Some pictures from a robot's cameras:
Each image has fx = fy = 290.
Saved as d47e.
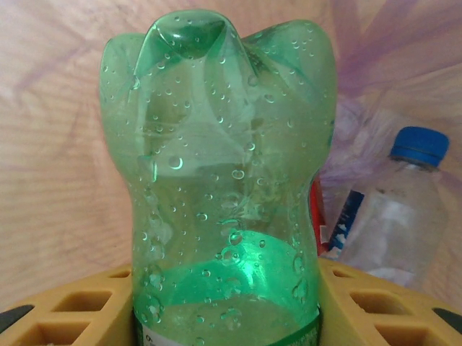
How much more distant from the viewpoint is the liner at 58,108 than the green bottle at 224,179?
55 mm

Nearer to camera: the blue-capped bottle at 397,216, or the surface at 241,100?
the surface at 241,100

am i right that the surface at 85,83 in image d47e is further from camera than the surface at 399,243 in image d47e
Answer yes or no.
no

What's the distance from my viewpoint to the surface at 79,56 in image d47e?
116 mm

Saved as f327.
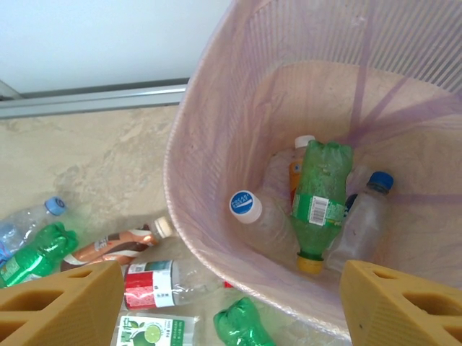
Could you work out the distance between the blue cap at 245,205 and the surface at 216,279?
188 mm

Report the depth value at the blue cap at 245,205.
294 mm

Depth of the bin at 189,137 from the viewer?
197 mm

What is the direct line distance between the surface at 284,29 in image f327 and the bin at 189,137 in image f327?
136 mm

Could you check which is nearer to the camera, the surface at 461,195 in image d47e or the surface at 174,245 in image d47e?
the surface at 174,245 in image d47e

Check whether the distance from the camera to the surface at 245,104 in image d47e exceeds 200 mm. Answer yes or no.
no

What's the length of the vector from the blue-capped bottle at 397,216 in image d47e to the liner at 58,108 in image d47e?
197 mm

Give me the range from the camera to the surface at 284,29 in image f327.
247 mm

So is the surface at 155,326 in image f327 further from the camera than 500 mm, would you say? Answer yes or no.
no

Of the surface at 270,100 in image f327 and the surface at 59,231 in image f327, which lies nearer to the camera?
the surface at 270,100 in image f327

